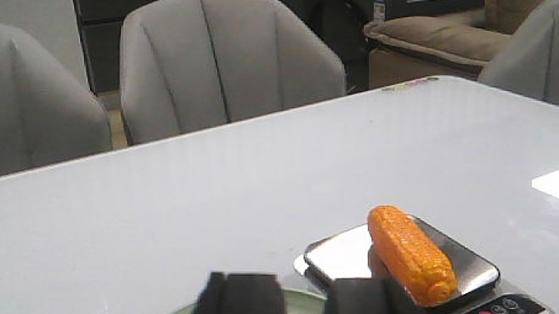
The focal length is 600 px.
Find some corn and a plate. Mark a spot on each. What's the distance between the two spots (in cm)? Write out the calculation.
Corn: pixel (410, 255), depth: about 49.4 cm
Plate: pixel (302, 307), depth: about 52.6 cm
Offset across the image: about 10.1 cm
Depth offset = 52.6 - 49.4 = 3.2 cm
Straight-line distance = sqrt(offset across the image^2 + depth offset^2) = sqrt(10.1^2 + 3.2^2) = 10.6 cm
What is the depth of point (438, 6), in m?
2.203
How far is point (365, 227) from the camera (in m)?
0.610
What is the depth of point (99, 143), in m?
1.081
